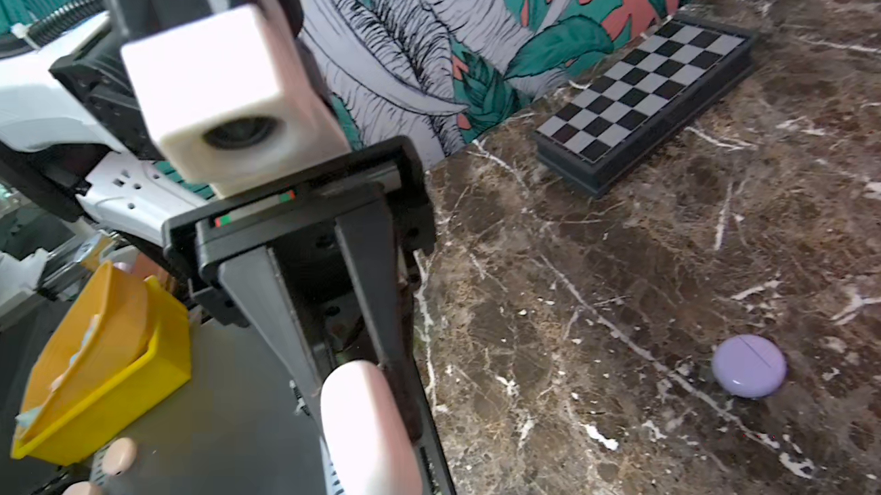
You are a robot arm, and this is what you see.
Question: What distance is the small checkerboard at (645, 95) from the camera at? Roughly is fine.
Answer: Somewhere near 54 centimeters.

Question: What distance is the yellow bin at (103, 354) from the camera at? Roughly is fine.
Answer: Somewhere near 59 centimeters.

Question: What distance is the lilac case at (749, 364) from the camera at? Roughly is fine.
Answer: Somewhere near 36 centimeters.

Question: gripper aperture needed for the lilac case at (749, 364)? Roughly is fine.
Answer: Maybe 5 centimeters.

